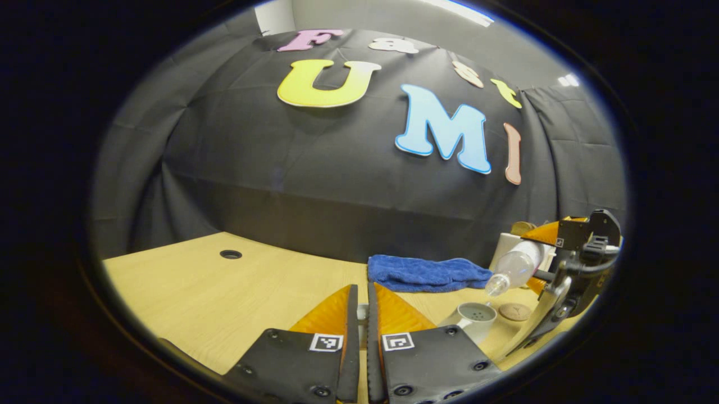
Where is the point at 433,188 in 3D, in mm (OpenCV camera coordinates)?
(232, -63, 521)

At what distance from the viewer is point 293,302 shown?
0.786ft

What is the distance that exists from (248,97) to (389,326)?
2.479ft

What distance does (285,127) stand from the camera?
46.5cm

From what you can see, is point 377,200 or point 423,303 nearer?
point 423,303

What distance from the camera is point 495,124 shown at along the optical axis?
529 mm

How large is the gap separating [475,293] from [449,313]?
15.2 centimetres

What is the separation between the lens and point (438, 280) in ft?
1.220

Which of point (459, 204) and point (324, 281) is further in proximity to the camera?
point (459, 204)

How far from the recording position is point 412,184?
20.29 inches

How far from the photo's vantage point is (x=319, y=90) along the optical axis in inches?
18.29

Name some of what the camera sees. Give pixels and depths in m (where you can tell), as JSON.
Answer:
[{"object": "white box", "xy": [505, 247], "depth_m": 0.453}, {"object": "folded blue towel", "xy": [429, 272], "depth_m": 0.419}, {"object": "wooden table", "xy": [224, 297], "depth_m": 0.183}, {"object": "pale teapot lid", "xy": [363, 315]}, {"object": "white teapot", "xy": [476, 317], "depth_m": 0.171}]

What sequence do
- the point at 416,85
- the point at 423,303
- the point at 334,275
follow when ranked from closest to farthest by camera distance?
the point at 423,303
the point at 334,275
the point at 416,85

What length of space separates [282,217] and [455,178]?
55.9 centimetres

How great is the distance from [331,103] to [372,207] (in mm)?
382

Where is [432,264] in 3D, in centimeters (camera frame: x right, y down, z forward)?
(22.5, 20.2, 48.9)

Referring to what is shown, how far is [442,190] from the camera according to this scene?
52.3 cm

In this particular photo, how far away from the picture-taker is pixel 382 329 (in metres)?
0.071
